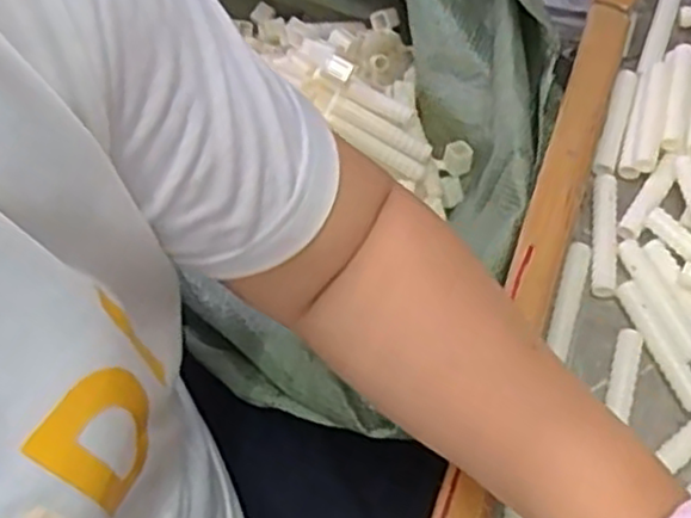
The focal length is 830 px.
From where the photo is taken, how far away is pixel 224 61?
0.295 meters

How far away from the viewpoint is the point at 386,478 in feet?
1.676

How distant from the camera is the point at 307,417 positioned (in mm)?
486

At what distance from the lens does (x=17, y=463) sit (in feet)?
0.842

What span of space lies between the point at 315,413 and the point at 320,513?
0.066 metres

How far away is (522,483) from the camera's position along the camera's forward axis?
310mm

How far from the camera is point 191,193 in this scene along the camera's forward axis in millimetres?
303

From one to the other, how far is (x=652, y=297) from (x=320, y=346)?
0.669 feet

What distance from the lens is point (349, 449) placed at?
0.516m

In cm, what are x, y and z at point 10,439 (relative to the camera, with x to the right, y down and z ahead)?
(-10.0, 5.4, 25.3)

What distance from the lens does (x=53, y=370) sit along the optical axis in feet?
0.847

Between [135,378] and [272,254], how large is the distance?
0.260ft

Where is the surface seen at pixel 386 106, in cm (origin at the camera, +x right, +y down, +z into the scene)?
(3.0, -11.1, 60.6)

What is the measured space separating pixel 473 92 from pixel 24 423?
480 mm

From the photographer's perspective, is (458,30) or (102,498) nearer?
(102,498)

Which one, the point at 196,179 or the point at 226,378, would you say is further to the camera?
the point at 226,378

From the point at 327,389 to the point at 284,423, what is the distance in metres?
0.067

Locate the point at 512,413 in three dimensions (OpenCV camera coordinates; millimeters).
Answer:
(64, 59, 315)

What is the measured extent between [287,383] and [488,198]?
19.8 centimetres

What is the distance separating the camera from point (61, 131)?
0.782ft

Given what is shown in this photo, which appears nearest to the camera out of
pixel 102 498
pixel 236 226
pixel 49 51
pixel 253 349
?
pixel 49 51

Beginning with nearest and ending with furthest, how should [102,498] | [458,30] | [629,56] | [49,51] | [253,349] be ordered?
[49,51] → [102,498] → [253,349] → [629,56] → [458,30]

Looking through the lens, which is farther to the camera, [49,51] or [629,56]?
[629,56]
